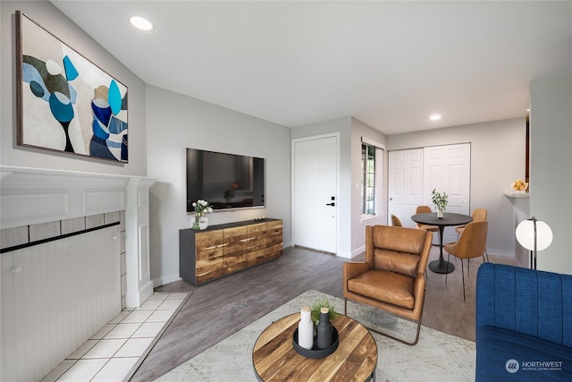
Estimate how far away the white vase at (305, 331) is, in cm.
127.7
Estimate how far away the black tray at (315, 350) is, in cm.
125.6
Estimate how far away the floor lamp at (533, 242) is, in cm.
169.8
